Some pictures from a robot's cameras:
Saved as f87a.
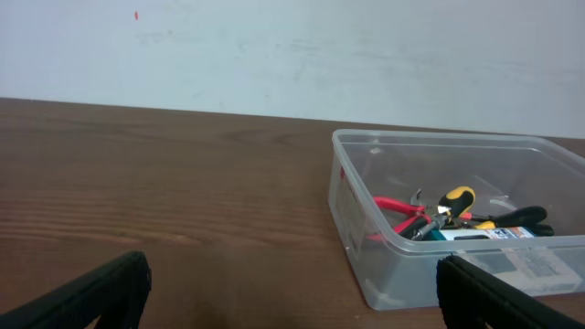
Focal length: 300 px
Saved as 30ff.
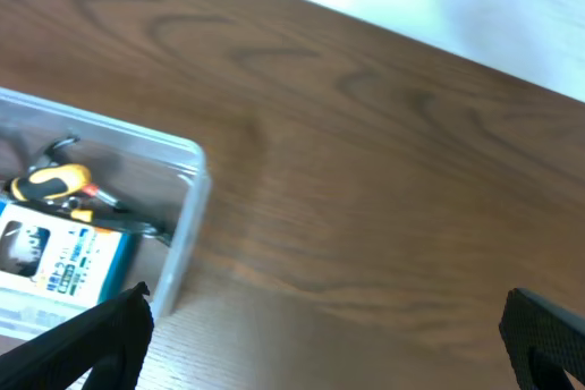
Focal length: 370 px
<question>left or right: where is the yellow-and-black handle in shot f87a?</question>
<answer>Right</answer>
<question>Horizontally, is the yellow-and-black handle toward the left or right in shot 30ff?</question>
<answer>Left</answer>
